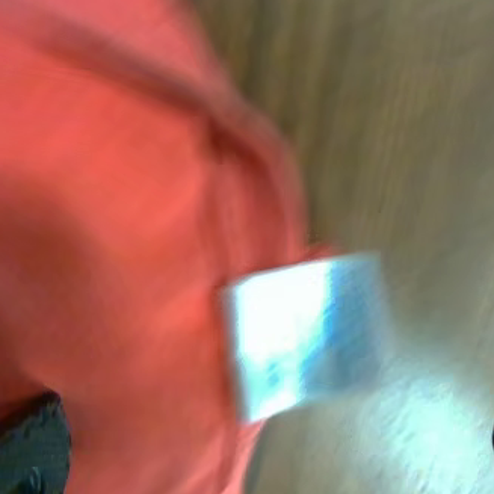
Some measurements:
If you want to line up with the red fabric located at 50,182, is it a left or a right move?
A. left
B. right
A
